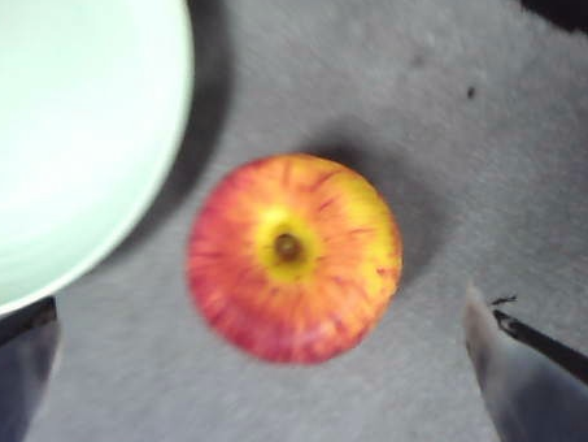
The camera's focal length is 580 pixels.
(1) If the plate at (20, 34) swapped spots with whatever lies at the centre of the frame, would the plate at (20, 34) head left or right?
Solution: Right
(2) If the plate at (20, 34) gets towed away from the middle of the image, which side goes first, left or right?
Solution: Left
